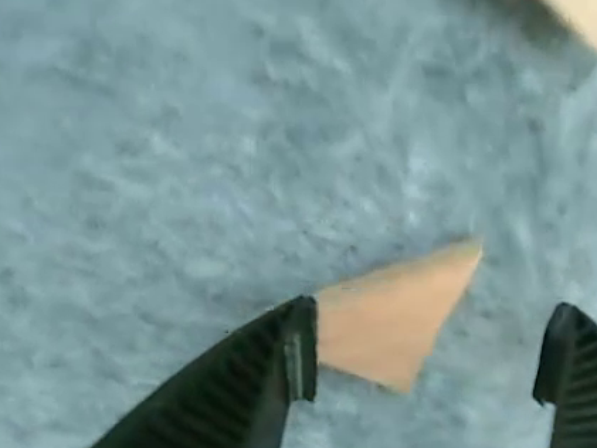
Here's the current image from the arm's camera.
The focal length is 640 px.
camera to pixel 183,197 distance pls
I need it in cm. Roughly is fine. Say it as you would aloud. twelve centimetres
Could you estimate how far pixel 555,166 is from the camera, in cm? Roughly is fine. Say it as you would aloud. eleven centimetres
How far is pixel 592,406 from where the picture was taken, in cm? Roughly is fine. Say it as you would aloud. nine centimetres
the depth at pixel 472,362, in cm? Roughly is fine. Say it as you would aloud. thirteen centimetres
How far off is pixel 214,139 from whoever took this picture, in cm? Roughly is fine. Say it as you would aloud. eleven centimetres
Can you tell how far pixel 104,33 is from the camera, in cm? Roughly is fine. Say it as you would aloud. eleven centimetres
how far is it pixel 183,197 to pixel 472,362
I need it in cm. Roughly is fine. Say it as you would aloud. seven centimetres
